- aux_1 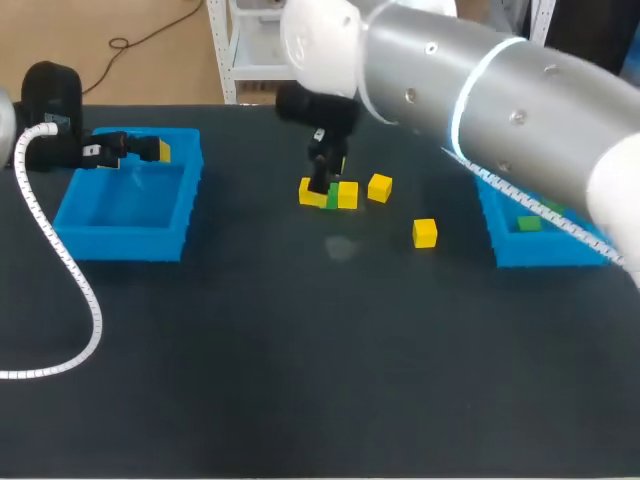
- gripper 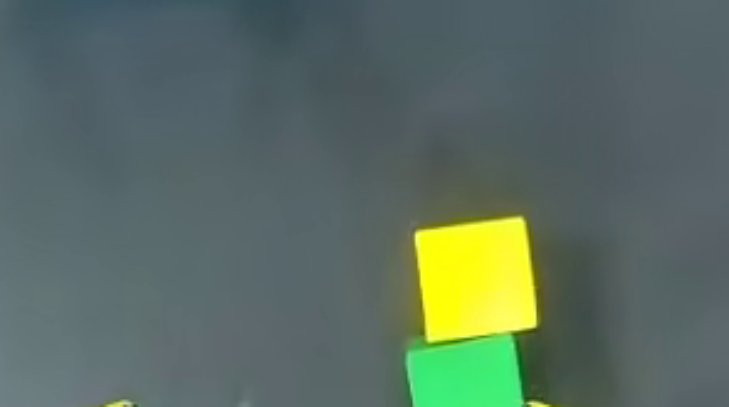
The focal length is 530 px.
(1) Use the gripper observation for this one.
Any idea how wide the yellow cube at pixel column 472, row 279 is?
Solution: ~29 mm
